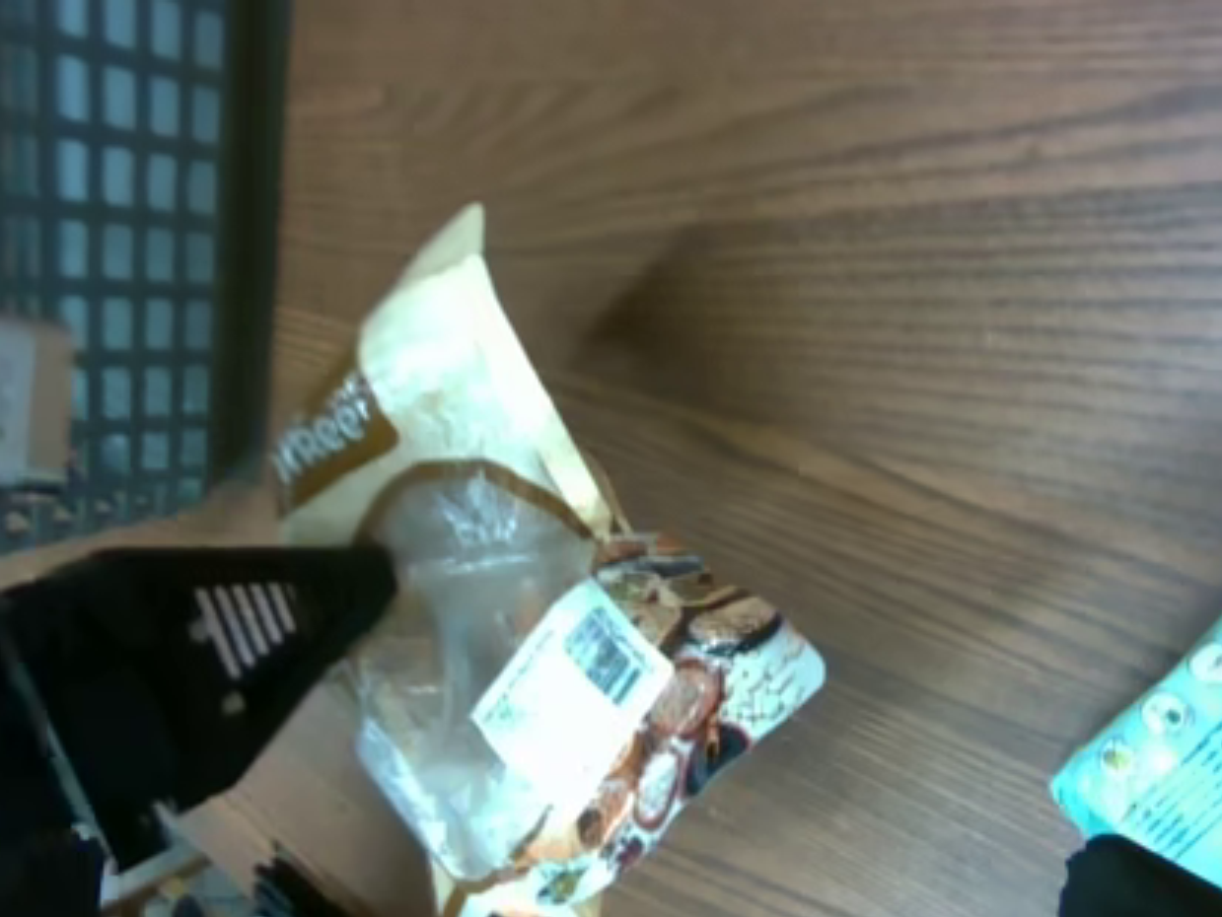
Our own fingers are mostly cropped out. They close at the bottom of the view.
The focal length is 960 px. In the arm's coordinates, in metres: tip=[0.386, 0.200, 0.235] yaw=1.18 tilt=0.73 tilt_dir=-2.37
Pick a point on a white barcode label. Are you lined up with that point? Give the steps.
White barcode label: pixel (587, 667)
Going straight down, the gripper lands at: (1139, 550)
Error right in the picture ≈ -0.091 m
Error up in the picture ≈ -0.020 m
Picture right, in the arm's axes = (cos(yaw), sin(yaw)) = (cos(1.18), sin(1.18)) = (0.381, 0.925)
Picture up, in the arm's axes = (-sin(yaw), cos(yaw)) = (-0.925, 0.381)
Move = error right · picture right + error up · picture up = -0.091 · (0.381, 0.925) + (-0.020) · (-0.925, 0.381) = (-0.016, -0.092) m
Target = tip + move = (0.386, 0.200) + (-0.016, -0.092) = (0.370, 0.108) m
Distance to move = √((-0.016)² + (-0.092)²) = 0.093 m
Lined up (within 0.02 m)? 0.093 ≥ 0.02, so no
